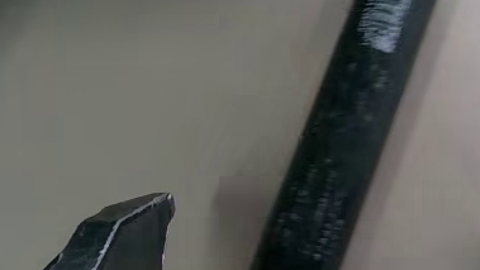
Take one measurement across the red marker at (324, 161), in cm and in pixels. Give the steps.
Actual size ≈ 1.7 cm
Endpoints: (295, 151), (371, 179)
Size in the image = √((371 − 295)² + (179 − 151)²) = 81 px
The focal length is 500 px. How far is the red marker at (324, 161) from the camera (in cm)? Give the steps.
Distance from the camera = focal length × actual size ÷ size in the image = 500 × 1.7 ÷ 81 = 10.5 cm
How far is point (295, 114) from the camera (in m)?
0.121
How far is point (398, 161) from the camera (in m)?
0.113
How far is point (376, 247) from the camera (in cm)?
11.1
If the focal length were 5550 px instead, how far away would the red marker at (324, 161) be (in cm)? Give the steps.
Distance from the camera = focal length × actual size ÷ size in the image = 5550 × 1.7 ÷ 81 = 116.5 cm
